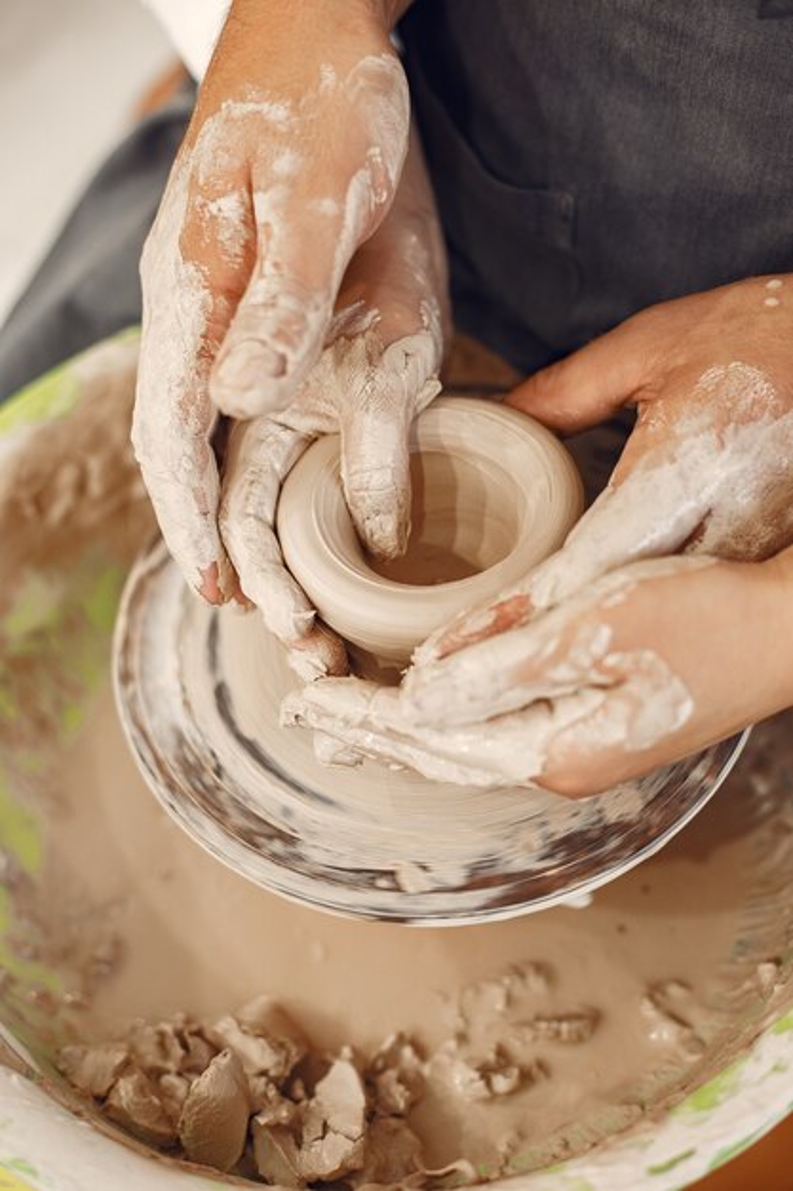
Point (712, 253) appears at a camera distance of 760 mm.
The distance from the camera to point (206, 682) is 730 mm.
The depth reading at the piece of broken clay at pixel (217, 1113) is 666 mm.
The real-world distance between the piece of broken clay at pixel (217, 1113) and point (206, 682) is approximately 170 mm.
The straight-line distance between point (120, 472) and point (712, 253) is 300 mm.
